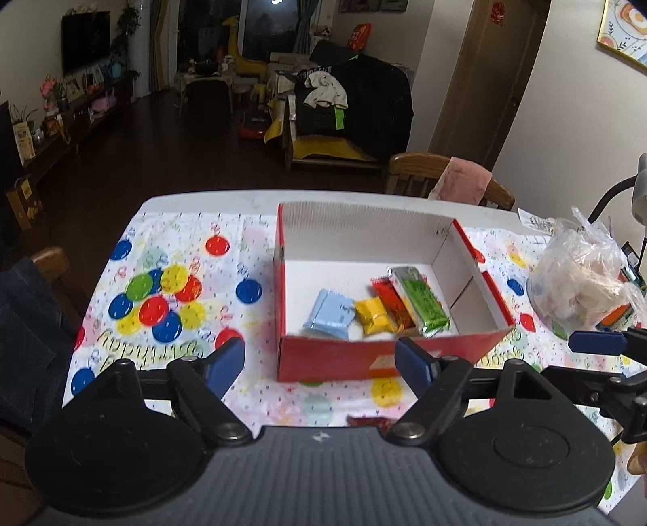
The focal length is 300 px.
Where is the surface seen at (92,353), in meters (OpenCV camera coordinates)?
(-0.301, 0.111, 0.306)

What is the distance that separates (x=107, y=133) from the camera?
2.373 m

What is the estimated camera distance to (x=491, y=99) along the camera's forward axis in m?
1.928

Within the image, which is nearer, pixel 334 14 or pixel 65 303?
pixel 65 303

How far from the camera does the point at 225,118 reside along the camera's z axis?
2.763 m

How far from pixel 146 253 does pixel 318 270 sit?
0.947ft

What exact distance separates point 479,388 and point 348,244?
0.390 meters

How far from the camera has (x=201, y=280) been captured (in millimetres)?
425

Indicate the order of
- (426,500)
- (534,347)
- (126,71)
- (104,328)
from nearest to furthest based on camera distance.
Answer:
1. (426,500)
2. (104,328)
3. (534,347)
4. (126,71)

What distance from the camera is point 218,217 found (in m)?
0.528

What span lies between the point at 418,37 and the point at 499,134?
115.1 centimetres

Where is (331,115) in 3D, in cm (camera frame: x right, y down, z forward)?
(7.4, -96.7, 173.7)

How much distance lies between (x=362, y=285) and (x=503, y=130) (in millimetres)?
2597

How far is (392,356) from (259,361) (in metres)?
0.159

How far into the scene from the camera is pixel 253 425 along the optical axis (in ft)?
0.970

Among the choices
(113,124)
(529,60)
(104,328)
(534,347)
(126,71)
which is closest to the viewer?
(104,328)

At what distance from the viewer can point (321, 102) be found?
65.61 inches

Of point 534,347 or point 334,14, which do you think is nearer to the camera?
point 534,347

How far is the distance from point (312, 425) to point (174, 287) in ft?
0.894

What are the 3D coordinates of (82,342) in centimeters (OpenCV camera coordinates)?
(-32.5, 10.0, 31.2)

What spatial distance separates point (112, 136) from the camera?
2.340 meters

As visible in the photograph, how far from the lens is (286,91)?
6.756 feet
